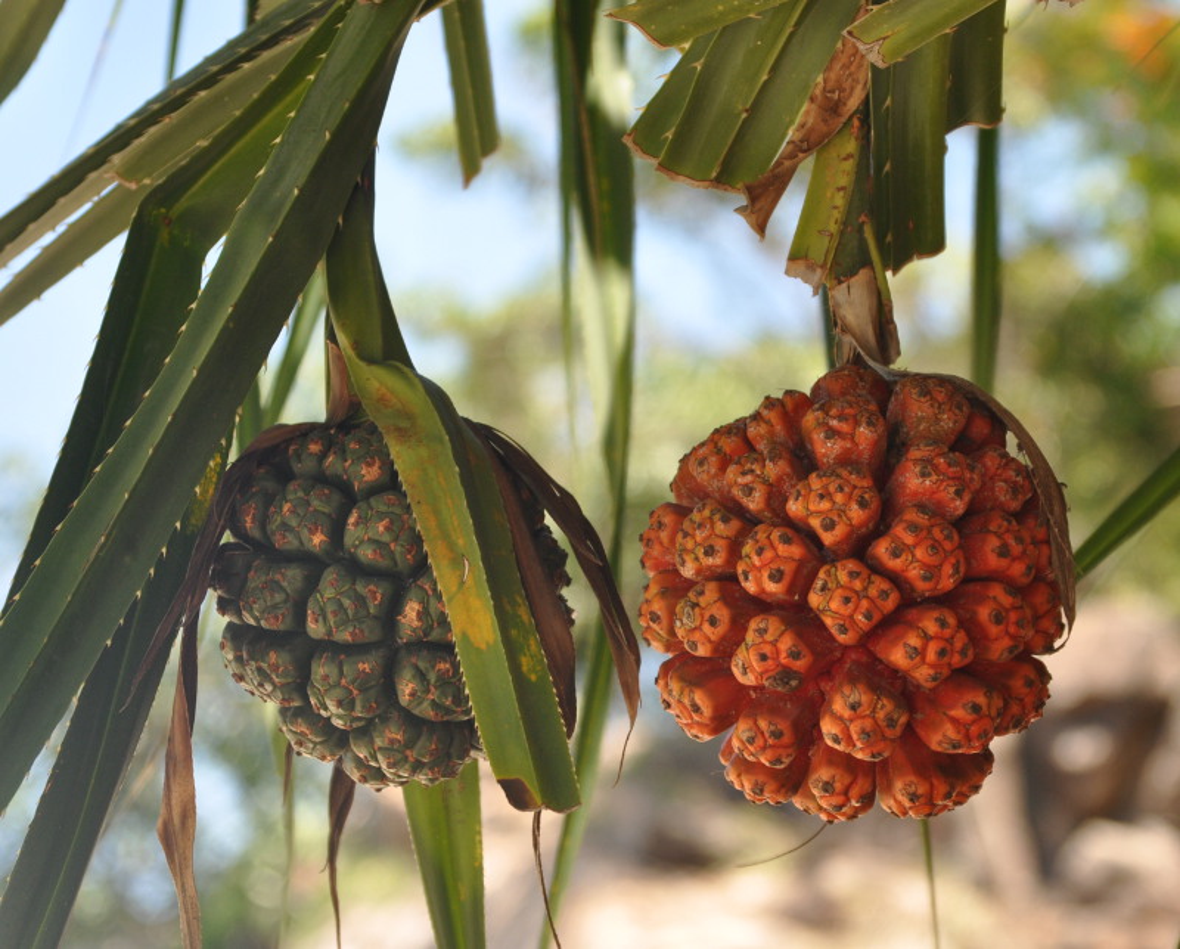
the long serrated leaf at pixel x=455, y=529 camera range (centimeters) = 73
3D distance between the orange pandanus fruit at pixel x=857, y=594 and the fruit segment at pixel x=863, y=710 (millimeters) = 49
